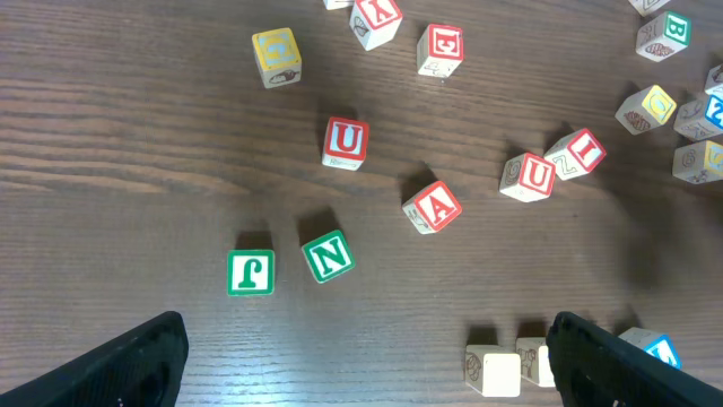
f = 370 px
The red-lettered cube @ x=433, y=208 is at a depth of 28.0 cm.
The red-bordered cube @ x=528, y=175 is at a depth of 29.9 cm.
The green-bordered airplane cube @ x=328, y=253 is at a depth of 26.0 cm.
